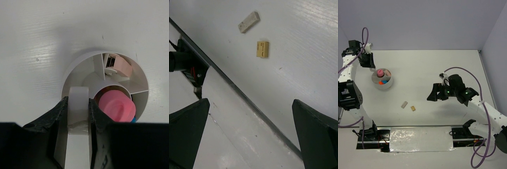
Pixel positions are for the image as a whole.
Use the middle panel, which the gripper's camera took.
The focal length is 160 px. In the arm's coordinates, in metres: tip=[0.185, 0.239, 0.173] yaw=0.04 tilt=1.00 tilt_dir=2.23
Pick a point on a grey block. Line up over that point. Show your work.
Grey block: pixel (249, 22)
Spot straight below the gripper: (313, 85)
Error right in the picture: about -0.138 m
Error up in the picture: about 0.126 m
Picture right, in the arm's axes = (cos(yaw), sin(yaw)) = (cos(0.04), sin(0.04)) = (0.999, 0.040)
Picture up, in the arm's axes = (-sin(yaw), cos(yaw)) = (-0.040, 0.999)
Move = error right * picture right + error up * picture up = -0.138 * (0.999, 0.040) + 0.126 * (-0.040, 0.999) = (-0.143, 0.120) m
New position = tip + move = (0.185, 0.239) + (-0.143, 0.120) = (0.042, 0.359) m
Length of the move = sqrt((-0.143)^2 + 0.120^2) = 0.187 m
Already lined up (within 0.02 m)? 0.187 >= 0.02, so no
